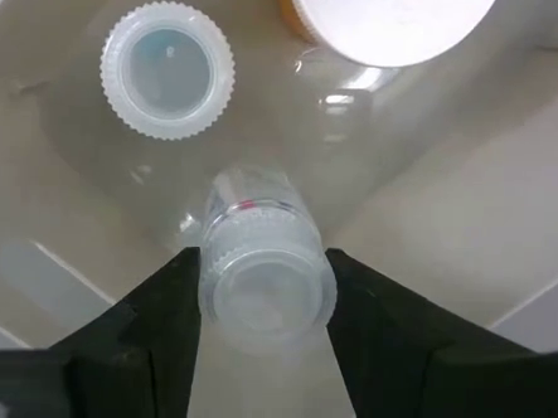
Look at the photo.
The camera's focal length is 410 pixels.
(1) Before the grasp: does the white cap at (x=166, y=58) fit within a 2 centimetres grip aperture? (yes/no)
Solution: no
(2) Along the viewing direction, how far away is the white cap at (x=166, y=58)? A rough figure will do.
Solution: around 10 centimetres
